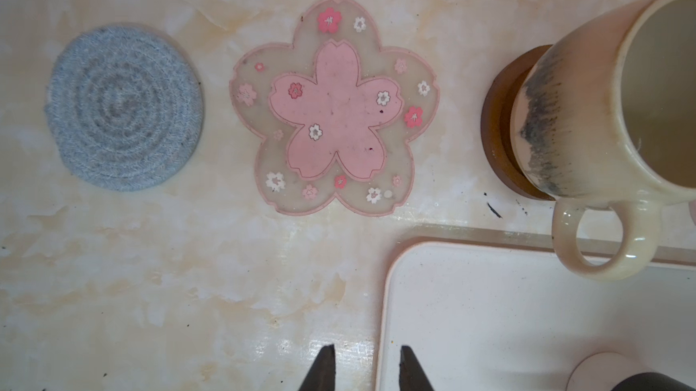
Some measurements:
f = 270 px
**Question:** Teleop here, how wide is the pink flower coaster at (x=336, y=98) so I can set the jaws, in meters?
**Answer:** About 0.152m.

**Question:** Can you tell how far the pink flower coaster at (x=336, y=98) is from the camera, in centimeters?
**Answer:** Its depth is about 20.3cm.

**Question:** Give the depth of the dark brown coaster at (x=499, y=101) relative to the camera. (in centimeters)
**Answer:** Looks like 20.1cm.

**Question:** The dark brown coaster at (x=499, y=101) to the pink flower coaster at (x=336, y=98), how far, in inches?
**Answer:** Somewhere around 4.8in.

